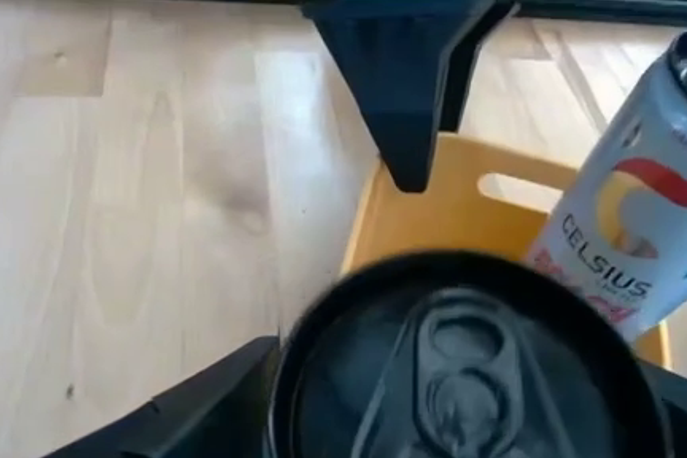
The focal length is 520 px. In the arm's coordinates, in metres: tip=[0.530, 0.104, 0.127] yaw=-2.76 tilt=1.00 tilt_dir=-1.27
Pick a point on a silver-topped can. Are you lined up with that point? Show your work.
Silver-topped can: pixel (465, 411)
Where the gripper would land if it went straight down: (429, 367)
Offset right in the image ≈ 0.000 m
Offset up in the image ≈ -0.018 m
Image right, in the arm's axes = (cos(yaw), sin(yaw)) = (cos(-2.76), sin(-2.76)) = (-0.928, -0.372)
Image up, in the arm's axes = (-sin(yaw), cos(yaw)) = (0.372, -0.928)
Move = offset right · image right + offset up · image up = 0.000 · (-0.928, -0.372) + (-0.018) · (0.372, -0.928) = (-0.007, 0.017) m
Target = tip + move = (0.530, 0.104) + (-0.007, 0.017) = (0.523, 0.121) m
Length of the move = √((-0.007)² + 0.017²) = 0.018 m
Lined up (within 0.02 m)? 0.018 < 0.02, so yes
